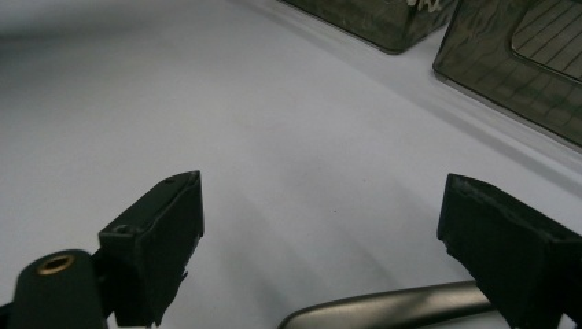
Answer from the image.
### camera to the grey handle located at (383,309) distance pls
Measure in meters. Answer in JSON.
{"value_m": 0.11}

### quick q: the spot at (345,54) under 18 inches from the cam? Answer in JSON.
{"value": true}

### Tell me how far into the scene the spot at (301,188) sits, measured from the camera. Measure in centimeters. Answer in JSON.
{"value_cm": 14}

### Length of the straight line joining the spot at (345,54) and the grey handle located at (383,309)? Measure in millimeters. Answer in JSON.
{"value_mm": 171}

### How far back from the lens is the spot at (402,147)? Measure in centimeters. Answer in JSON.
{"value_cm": 16}

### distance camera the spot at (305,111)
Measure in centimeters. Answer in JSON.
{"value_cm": 18}

